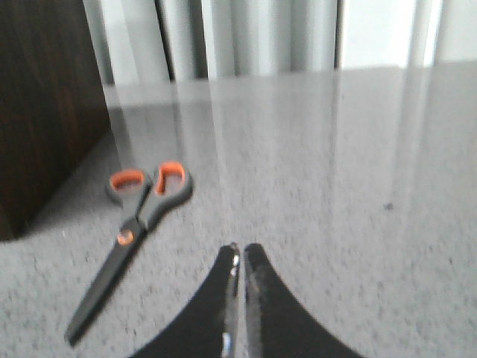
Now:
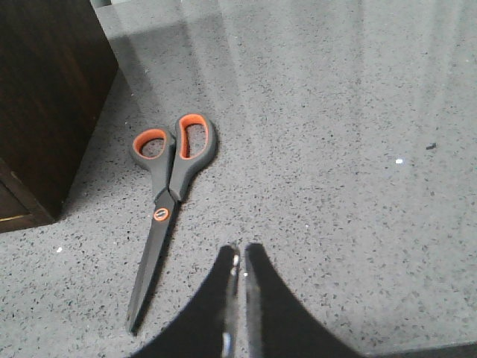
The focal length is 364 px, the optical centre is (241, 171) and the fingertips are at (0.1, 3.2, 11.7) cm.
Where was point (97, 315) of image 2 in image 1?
[36, 326]
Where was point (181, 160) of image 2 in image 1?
[155, 196]
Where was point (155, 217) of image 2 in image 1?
[118, 239]
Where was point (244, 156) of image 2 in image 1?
[216, 201]
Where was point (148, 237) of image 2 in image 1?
[107, 258]
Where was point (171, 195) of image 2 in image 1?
[139, 223]
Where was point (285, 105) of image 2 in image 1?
[259, 166]
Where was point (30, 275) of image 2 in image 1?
out of view
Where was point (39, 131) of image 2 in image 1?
[24, 149]
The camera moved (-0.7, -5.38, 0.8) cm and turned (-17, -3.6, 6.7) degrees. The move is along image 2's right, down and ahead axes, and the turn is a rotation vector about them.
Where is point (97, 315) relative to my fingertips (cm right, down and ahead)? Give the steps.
Same point in image 1: (36, 326)
Lens distortion: small
Corrected for the turn = (36, 326) rotated by (17, 3.6, -6.7) degrees = (91, 226)
Disparity in y = 226 - 315 = -89 px
Pixels from centre = 226 - 171 = 55 px
Depth = (focal length × move down - pixels from centre × move ahead) / disparity = (364 × (-5.38) - 55 × 0.8) / (-89) = (-1958.32 - 44) / (-89) = -2002.32 / (-89) = 22.5 cm
Right of the camera = (x - centre x) × depth / focal length = (97 - 241) × 22.5 / 364 = -8.9 cm
Down from the camera = (y - centre y) × depth / focal length = (315 - 171) × 22.5 / 364 = 8.9 cm
Offset = (right, down, depth) - fingertips = (-8.9, 8.9, 22.5) - (0.1, 3.2, 11.7) = (-9.0, 5.7, 10.8) cm
Between the fingers? no
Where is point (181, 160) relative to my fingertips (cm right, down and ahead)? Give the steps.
Same point in image 1: (155, 196)
Lens distortion: small
Corrected for the turn = (155, 196) rotated by (17, 3.6, -6.7) degrees = (175, 96)
Disparity in y = 96 - 160 = -64 px
Pixels from centre = 96 - 171 = -75 px
Depth = (focal length × move down - pixels from centre × move ahead) / disparity = (364 × (-5.38) - (-75) × 0.8) / (-64) = (-1958.32 - (-60)) / (-64) = -1898.32 / (-64) = 29.7 cm
Right of the camera = (x - centre x) × depth / focal length = (181 - 241) × 29.7 / 364 = -4.9 cm
Down from the camera = (y - centre y) × depth / focal length = (160 - 171) × 29.7 / 364 = -0.9 cm
Offset = (right, down, depth) - fingertips = (-4.9, -0.9, 29.7) - (0.1, 3.2, 11.7) = (-5.0, -4.1, 18.0) cm
Between the fingers? no
